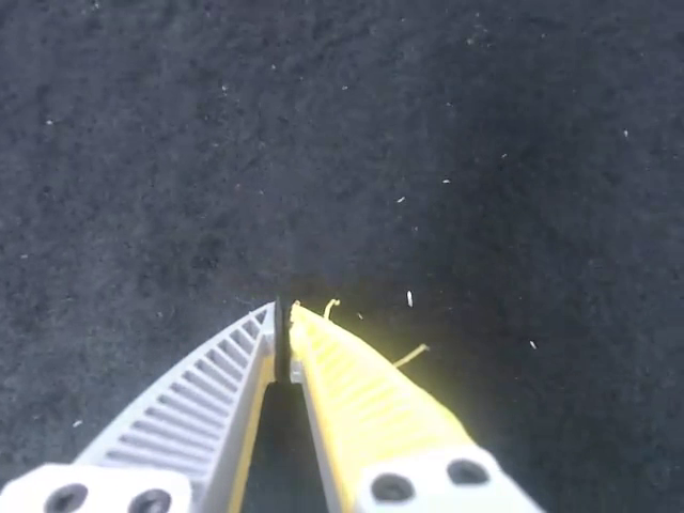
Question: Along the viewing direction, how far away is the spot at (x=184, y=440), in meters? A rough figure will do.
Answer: 0.08 meters

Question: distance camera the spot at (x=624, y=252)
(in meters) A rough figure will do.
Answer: 0.15 meters

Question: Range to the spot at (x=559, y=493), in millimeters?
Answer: 140 millimeters

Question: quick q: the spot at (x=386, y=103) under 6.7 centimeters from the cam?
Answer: No

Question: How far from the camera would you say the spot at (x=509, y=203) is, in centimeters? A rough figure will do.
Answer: 15 centimeters

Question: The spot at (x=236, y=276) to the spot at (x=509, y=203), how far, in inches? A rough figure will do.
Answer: 3 inches

